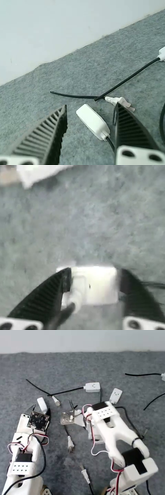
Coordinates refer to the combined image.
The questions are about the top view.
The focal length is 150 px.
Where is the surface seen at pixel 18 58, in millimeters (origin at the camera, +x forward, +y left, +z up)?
(413, 170, 65)

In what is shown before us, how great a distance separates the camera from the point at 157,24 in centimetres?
36.0

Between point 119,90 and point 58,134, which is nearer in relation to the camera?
point 58,134

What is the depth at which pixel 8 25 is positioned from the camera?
1.194 ft

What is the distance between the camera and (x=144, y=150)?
0.078 metres

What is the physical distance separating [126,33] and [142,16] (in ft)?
0.233

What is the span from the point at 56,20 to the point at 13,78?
205mm

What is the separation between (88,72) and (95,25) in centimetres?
13.9

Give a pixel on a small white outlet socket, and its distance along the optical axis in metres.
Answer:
(93, 122), 0.204 metres

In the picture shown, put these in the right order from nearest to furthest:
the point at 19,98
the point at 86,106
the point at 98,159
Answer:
the point at 98,159
the point at 86,106
the point at 19,98

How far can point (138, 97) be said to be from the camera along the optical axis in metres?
0.238

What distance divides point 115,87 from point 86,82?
2.66 inches

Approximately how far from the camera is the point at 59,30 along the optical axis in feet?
1.275

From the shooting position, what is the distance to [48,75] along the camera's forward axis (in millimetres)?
389

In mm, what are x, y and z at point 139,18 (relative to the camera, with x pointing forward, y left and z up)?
(403, -146, 165)

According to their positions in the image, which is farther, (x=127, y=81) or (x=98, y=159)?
(x=127, y=81)

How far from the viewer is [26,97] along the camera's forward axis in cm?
35.7

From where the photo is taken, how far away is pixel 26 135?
0.288ft
